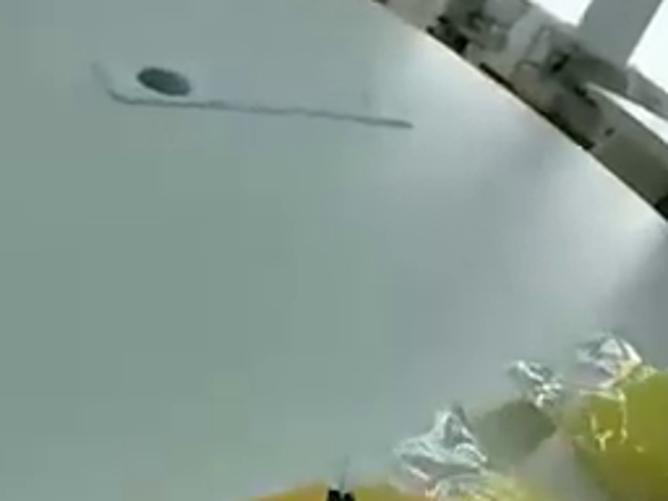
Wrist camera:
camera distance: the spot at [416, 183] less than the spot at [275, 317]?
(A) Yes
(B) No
B

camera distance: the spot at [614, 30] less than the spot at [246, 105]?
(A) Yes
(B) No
B

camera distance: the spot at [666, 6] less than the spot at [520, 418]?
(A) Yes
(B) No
B

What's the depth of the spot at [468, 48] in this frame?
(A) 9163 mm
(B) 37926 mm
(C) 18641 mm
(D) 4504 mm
D

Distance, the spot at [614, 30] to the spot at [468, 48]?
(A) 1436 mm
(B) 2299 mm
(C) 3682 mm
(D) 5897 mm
A

